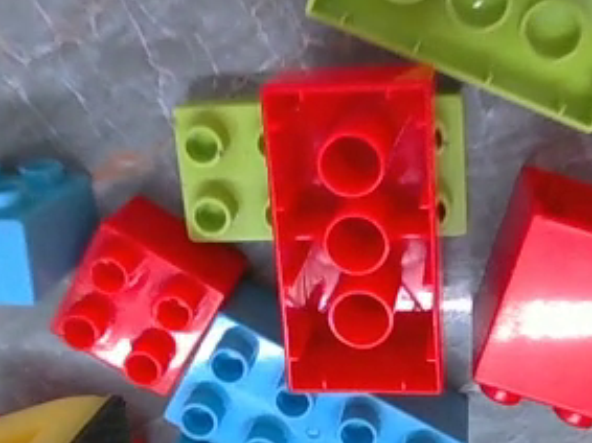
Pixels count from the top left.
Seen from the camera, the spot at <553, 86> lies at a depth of 16.3 cm.
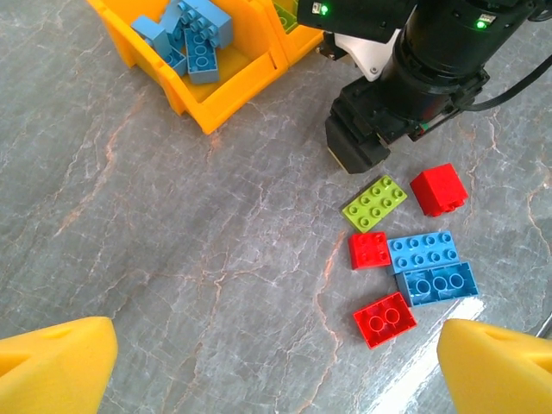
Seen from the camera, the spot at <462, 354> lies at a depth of 8.3 cm.
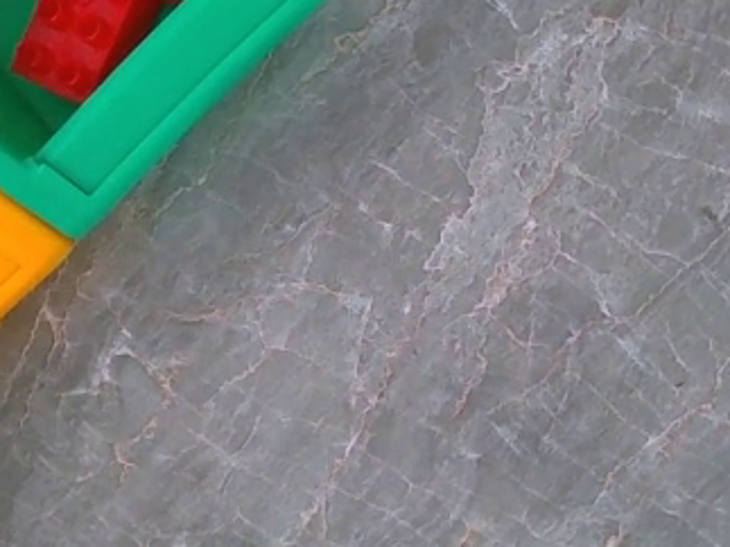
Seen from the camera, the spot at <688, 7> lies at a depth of 28.1 cm.
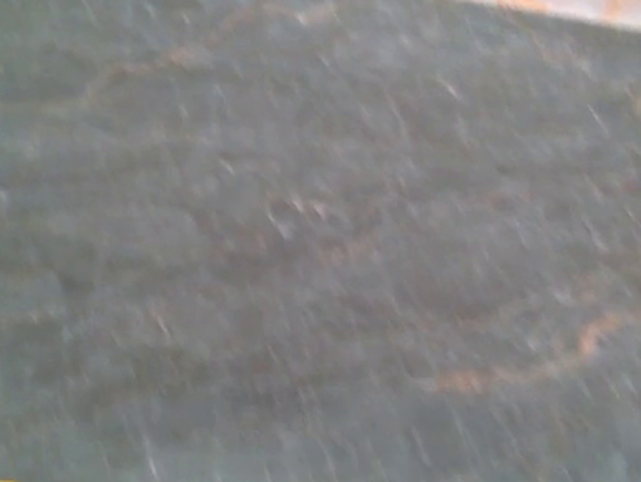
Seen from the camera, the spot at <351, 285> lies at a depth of 35.1 cm.
